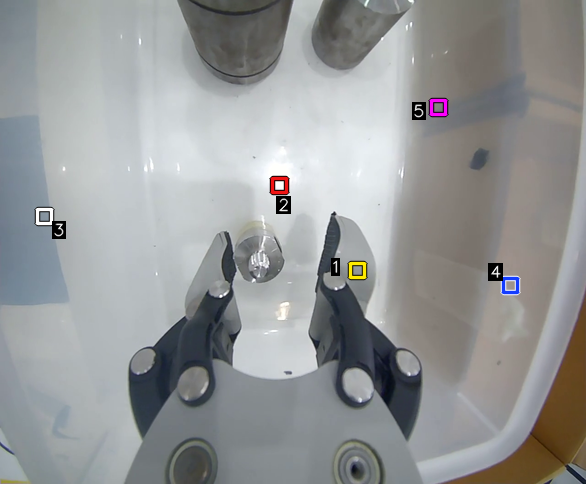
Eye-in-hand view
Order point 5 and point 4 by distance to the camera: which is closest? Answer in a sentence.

Between point 5 and point 4, the lens is nearest to point 4.

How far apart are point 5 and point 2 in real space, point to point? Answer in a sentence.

A straight line from point 5 to point 2 would be 0.105 m long.

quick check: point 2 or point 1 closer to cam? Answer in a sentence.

Out of point 2 and point 1, closest to the camera is point 1.

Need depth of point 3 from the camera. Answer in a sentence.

The distance between the lens and point 3 is 0.119 m.

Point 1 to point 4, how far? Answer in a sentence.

From point 1 to point 4 it is 0.066 m.

